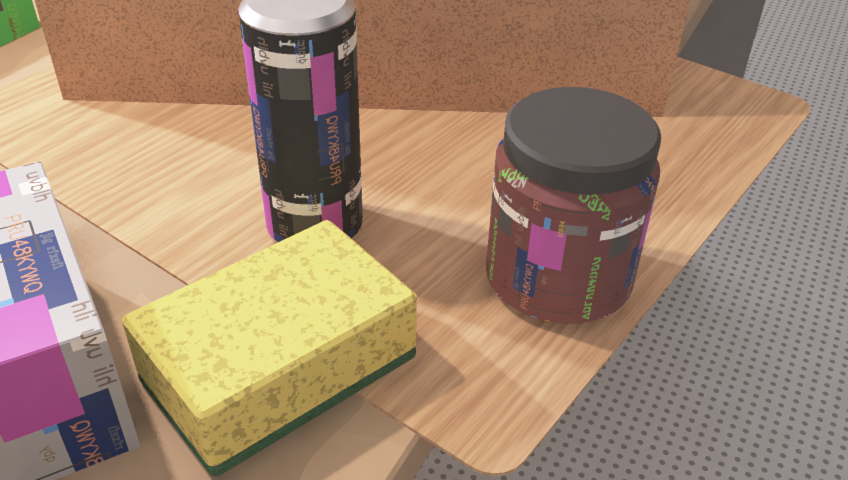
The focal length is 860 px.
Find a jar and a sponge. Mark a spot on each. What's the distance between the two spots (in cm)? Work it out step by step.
Jar: pixel (571, 203), depth ~ 37.2 cm
Sponge: pixel (271, 342), depth ~ 35.6 cm
Gap in the image plane ~ 13.9 cm
Depth gap = 37.2 - 35.6 = 1.6 cm
Distance = sqrt(gap in the image plane**2 + depth gap**2) = sqrt(13.9**2 + 1.6**2) = 14.0 cm
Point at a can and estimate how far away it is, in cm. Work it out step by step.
Pixel: (305, 112)
Edges: (253, 121), (358, 117)
Apparent size = sqrt((358 - 253)**2 + (121 - 117)**2) = 105 px
Actual size ~ 5.0 cm
Depth = focal length * actual size / apparent size = 860 * 5.0 / 105 = 41.0 cm
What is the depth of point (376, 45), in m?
0.543
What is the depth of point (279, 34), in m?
0.375
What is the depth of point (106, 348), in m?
0.325
